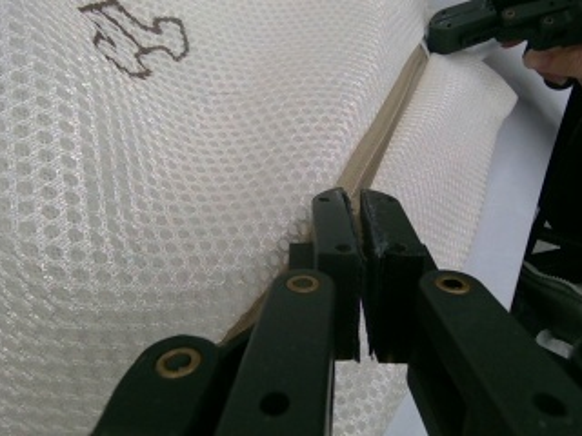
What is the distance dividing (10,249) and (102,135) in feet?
0.130

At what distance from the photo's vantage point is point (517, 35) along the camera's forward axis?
237 mm

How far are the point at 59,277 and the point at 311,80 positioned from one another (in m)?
0.122

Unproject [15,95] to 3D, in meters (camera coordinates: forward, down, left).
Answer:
(0.099, -0.030, 0.067)

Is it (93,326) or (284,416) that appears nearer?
(284,416)

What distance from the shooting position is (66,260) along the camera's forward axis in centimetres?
10.0

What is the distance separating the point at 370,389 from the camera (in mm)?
114

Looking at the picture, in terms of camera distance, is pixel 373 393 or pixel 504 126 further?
pixel 504 126

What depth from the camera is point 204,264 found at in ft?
0.380

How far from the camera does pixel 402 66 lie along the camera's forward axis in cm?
21.6

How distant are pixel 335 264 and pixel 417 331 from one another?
0.070 feet

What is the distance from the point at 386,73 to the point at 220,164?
107mm

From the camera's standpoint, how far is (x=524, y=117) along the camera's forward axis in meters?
0.310

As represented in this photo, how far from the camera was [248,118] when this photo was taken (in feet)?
0.529

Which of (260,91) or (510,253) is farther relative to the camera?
(510,253)

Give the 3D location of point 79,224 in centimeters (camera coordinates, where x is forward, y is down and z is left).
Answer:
(10.3, 0.2, 5.4)

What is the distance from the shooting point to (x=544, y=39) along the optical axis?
228 millimetres
